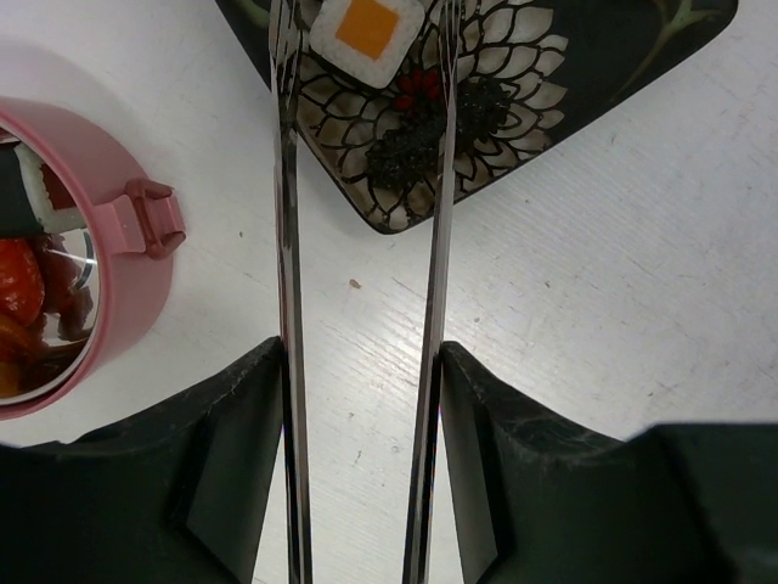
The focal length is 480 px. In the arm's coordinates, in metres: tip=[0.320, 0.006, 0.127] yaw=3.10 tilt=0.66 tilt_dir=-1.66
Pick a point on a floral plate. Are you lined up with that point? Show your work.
Floral plate: pixel (547, 66)
Spot straight below the gripper: (364, 279)
Error right in the image ≈ 0.088 m
Error up in the image ≈ 0.106 m
Image right, in the arm's axes = (cos(yaw), sin(yaw)) = (cos(3.10), sin(3.10)) = (-0.999, 0.042)
Image up, in the arm's axes = (-sin(yaw), cos(yaw)) = (-0.042, -0.999)
Move = error right × image right + error up × image up = 0.088 × (-0.999, 0.042) + 0.106 × (-0.042, -0.999) = (-0.092, -0.102) m
New position = tip + move = (0.320, 0.006) + (-0.092, -0.102) = (0.228, -0.096) m
Length of the move = √((-0.092)² + (-0.102)²) = 0.137 m
Lined up (within 0.02 m)? 0.137 ≥ 0.02, so no
